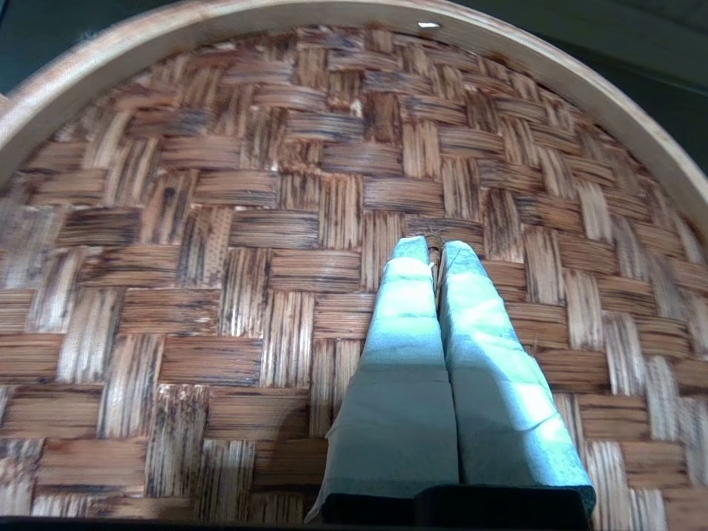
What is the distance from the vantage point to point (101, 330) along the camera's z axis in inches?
5.37

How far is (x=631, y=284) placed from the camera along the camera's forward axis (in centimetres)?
16.1

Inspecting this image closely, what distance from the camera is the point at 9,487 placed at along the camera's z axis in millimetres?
122

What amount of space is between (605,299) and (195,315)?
0.427 ft

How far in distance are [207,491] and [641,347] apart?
0.138 meters

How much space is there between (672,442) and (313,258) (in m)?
0.127

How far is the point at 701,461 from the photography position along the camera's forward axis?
144mm

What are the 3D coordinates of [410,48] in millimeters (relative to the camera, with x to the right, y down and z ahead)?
(24, -91, 200)

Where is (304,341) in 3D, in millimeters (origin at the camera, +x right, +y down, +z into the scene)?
(-13, 21, 135)

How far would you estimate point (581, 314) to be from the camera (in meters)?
0.151

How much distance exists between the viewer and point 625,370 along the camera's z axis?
5.77 inches

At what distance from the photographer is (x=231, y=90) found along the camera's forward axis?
0.582ft

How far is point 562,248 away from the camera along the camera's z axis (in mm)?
160

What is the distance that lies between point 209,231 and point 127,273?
2.6cm

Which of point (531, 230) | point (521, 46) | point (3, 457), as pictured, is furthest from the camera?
point (521, 46)

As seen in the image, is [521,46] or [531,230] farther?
[521,46]

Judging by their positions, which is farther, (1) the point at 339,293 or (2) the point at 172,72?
(2) the point at 172,72

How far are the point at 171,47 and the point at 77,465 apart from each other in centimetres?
14.3

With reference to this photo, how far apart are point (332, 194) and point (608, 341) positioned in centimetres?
10.1

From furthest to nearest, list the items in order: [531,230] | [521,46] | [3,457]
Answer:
[521,46] → [531,230] → [3,457]

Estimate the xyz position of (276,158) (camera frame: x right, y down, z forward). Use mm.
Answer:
(-25, -35, 161)

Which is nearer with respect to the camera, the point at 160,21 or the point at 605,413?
the point at 605,413

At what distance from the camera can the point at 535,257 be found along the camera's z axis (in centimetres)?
15.5
